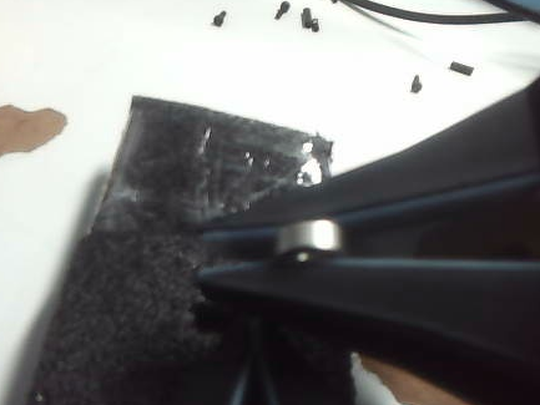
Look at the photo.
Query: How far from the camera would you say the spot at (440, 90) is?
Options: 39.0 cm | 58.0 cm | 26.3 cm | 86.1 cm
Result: 26.3 cm
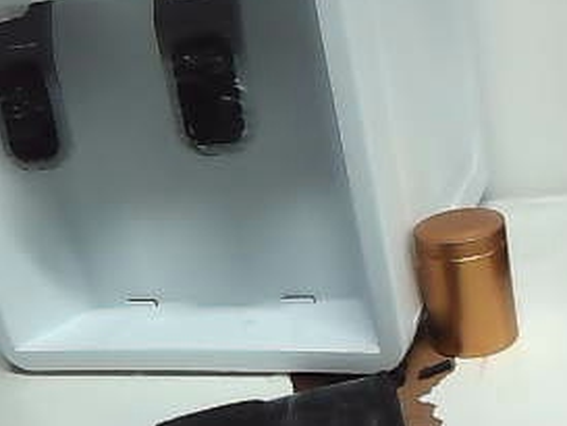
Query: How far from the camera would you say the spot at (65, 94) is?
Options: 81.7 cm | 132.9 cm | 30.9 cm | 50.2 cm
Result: 50.2 cm
